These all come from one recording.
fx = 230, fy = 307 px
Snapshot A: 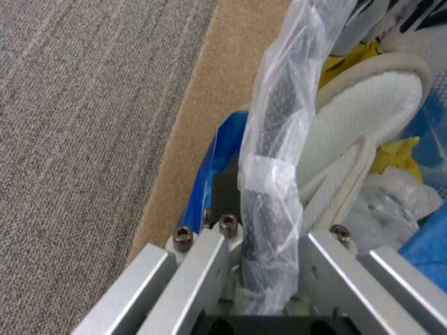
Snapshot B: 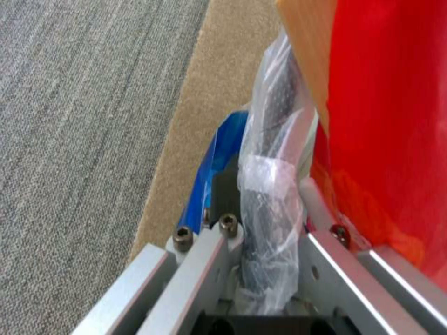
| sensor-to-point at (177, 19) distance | 0.498 metres |
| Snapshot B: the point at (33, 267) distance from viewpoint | 0.326 metres |
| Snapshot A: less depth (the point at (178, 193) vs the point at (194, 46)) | The point at (178, 193) |
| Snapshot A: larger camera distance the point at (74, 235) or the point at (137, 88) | The point at (137, 88) |
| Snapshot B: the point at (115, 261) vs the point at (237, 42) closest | The point at (115, 261) |
